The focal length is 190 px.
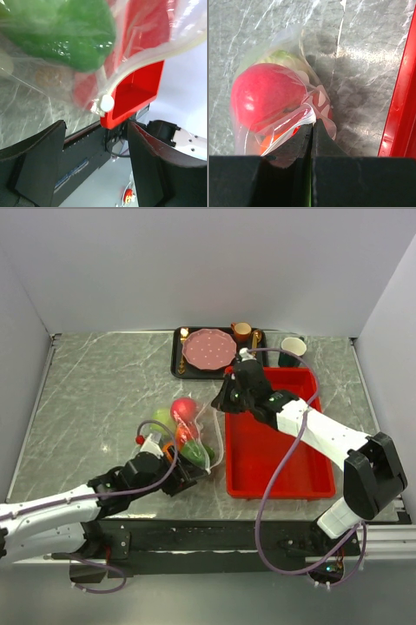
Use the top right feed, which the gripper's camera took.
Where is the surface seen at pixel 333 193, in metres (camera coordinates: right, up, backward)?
(0.003, -0.014, -0.030)

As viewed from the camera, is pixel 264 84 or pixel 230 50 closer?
pixel 264 84

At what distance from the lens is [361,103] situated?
0.28m

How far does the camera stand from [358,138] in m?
0.29

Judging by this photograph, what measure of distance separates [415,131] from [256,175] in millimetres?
252

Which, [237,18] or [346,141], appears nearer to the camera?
[346,141]

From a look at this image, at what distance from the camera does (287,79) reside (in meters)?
0.20

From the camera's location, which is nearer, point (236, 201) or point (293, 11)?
point (236, 201)

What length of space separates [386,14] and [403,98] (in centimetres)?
13.5

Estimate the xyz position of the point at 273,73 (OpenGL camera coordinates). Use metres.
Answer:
(-0.039, 0.030, -0.194)

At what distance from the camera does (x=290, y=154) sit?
0.08 meters

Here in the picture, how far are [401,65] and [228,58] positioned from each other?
1.306ft

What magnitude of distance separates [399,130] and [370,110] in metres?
0.09

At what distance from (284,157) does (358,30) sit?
24.8 centimetres

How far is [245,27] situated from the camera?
1.343 ft

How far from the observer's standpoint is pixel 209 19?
0.48 metres

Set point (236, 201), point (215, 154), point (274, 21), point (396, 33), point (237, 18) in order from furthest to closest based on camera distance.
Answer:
point (215, 154)
point (237, 18)
point (274, 21)
point (396, 33)
point (236, 201)

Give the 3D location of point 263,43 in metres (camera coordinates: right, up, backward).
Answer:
(-0.097, 0.120, -0.382)

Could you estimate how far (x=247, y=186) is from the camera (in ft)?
0.11

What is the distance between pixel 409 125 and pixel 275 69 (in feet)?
0.57

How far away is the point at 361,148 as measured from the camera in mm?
291

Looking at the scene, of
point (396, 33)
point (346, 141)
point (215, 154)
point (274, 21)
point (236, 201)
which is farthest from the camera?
point (215, 154)

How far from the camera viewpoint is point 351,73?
287 millimetres
